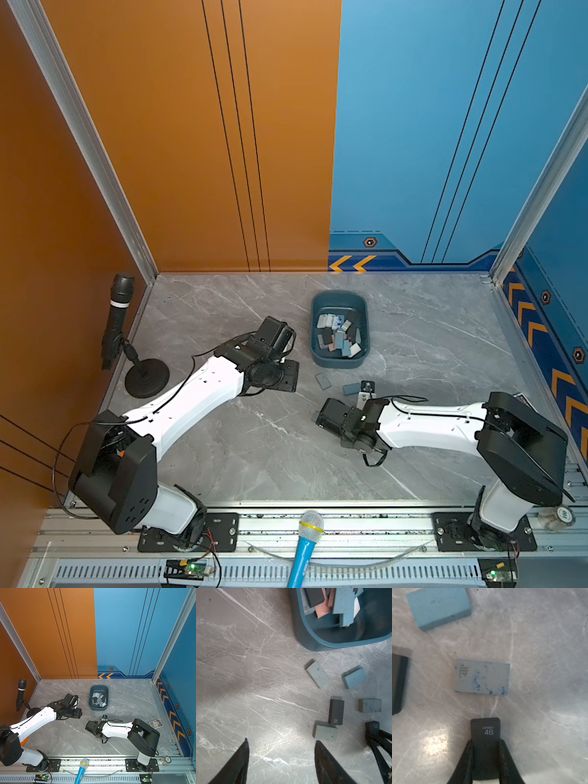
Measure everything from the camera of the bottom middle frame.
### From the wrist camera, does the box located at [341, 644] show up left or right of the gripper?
That's right.

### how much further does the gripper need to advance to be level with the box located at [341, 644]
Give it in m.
The box located at [341, 644] is 0.092 m ahead.

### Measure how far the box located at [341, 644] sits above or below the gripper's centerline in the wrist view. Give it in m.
A correction of 0.066 m up.

